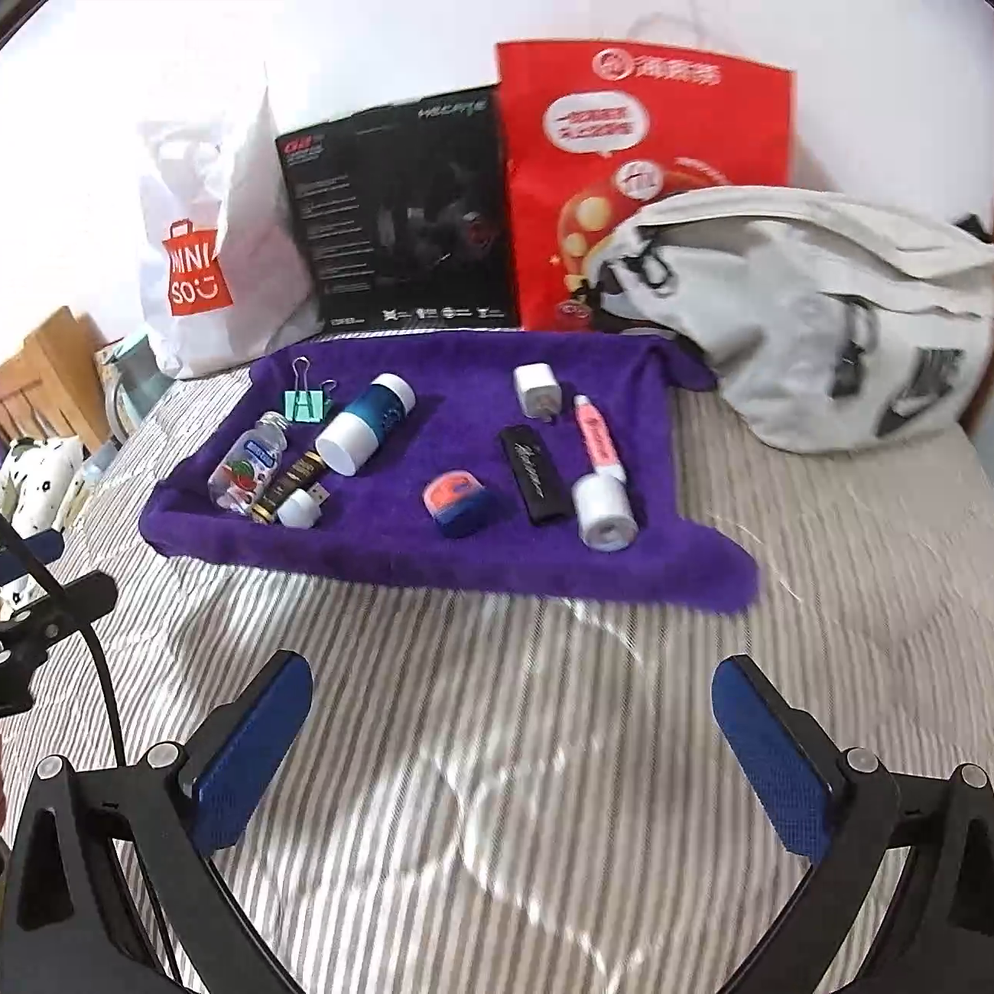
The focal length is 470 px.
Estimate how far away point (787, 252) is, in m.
0.20
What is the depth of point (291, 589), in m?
0.26
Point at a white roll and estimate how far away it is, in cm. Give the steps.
Location: (603, 508)
Endpoints: (578, 520), (628, 504)
Span in pixels = sqrt((628 - 578)**2 + (520 - 504)**2) = 52 px
Actual span ~ 2.8 cm
Depth = focal length * actual span / span in pixels = 470 * 2.8 / 52 = 25.3 cm
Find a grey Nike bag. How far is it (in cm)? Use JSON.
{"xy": [841, 319], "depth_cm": 21.2}
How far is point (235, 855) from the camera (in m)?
0.16
